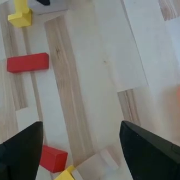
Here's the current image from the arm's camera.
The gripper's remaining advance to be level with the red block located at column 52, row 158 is 129 millimetres.
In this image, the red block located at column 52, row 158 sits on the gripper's left.
